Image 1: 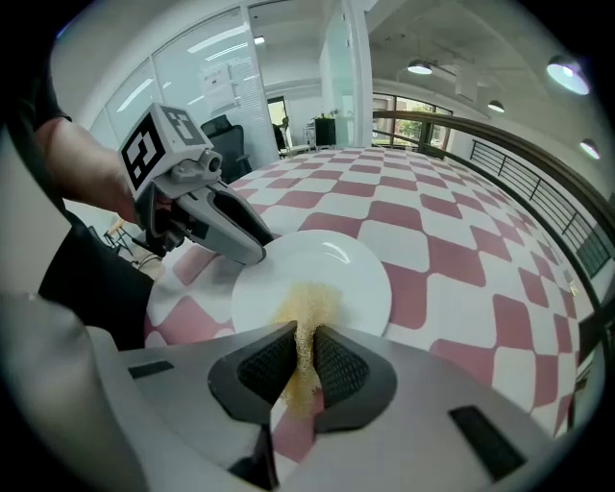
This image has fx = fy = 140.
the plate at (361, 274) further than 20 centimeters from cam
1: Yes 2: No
2
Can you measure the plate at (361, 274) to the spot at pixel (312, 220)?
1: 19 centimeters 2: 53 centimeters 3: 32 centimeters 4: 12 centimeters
4
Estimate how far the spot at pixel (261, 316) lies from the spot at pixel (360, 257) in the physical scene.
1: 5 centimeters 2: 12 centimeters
2
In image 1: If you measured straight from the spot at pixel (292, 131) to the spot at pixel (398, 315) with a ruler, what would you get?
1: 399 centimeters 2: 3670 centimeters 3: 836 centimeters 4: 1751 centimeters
1
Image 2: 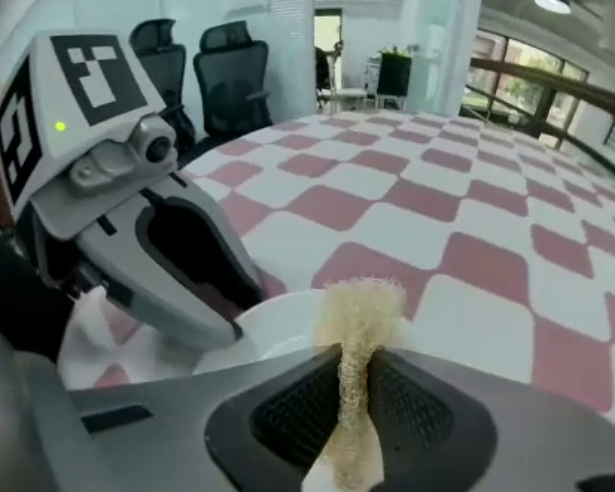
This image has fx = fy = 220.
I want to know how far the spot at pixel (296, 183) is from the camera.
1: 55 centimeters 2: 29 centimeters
2
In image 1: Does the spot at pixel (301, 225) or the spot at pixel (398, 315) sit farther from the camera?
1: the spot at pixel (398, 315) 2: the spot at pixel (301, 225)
2
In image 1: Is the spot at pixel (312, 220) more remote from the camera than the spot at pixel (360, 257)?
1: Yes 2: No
1
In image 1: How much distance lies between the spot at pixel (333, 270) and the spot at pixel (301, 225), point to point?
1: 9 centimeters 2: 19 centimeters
1
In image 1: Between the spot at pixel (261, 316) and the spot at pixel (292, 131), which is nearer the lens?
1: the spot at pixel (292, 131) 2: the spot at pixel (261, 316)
2
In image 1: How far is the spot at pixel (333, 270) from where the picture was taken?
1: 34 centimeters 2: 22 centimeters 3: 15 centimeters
3
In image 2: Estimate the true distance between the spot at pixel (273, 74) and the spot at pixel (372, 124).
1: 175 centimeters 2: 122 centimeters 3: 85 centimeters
2
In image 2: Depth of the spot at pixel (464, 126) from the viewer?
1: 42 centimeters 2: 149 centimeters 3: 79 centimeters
1
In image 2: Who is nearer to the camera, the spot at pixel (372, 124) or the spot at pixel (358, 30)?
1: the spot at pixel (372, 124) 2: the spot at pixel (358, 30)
1
